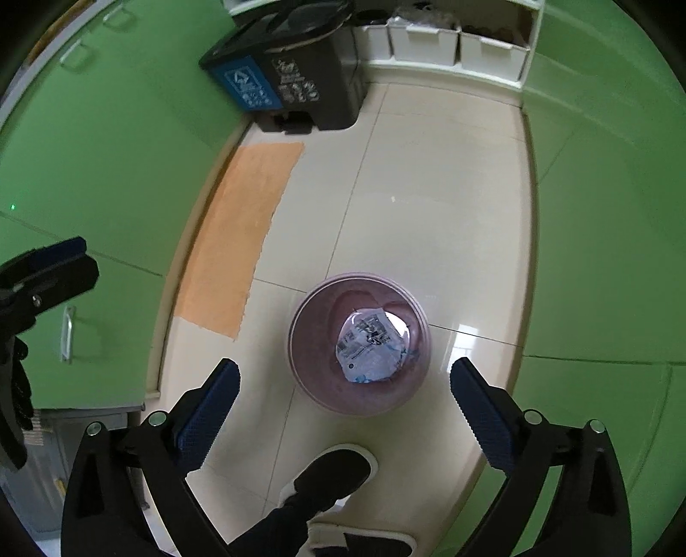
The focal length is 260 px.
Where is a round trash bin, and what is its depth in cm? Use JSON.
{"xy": [320, 318], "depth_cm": 45.6}
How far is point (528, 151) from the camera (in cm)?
54.1
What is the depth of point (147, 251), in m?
0.562
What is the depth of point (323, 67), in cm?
45.4
